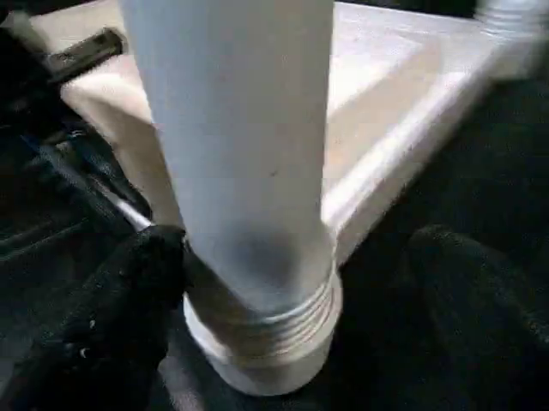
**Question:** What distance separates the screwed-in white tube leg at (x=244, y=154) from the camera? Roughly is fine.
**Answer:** 64 mm

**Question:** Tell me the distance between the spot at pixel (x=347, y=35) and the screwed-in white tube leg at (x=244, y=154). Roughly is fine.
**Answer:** 360 mm

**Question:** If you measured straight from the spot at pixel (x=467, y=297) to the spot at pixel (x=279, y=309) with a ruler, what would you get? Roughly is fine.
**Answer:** 47 mm

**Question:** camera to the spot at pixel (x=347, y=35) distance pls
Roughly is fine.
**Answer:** 364 mm

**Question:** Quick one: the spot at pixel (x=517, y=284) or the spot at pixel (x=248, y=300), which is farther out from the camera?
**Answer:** the spot at pixel (x=248, y=300)

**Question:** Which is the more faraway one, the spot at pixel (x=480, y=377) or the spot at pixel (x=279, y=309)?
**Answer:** the spot at pixel (x=279, y=309)

